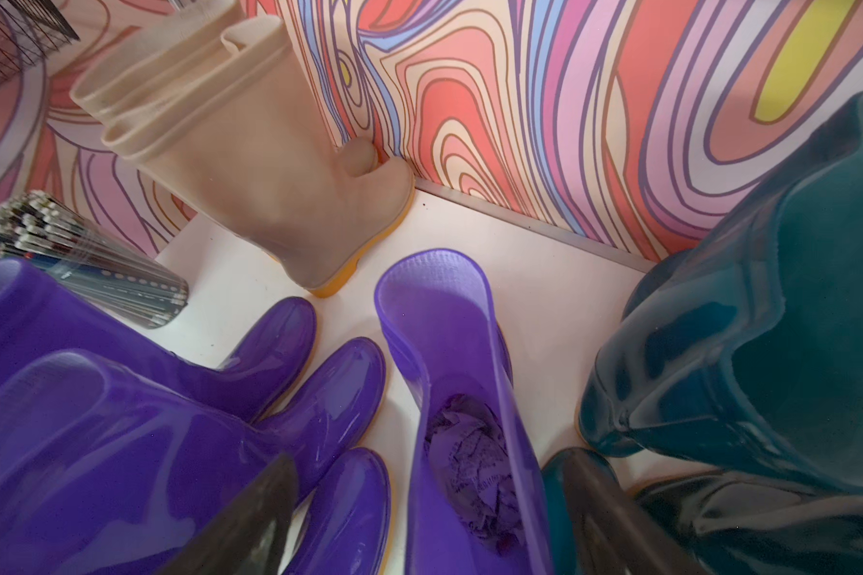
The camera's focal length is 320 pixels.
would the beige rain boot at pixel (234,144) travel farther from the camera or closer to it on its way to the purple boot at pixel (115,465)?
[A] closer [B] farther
A
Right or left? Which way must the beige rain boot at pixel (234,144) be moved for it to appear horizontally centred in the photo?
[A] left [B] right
B
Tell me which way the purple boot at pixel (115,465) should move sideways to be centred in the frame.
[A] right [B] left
A
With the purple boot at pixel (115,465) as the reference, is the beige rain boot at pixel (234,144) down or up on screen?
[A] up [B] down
A
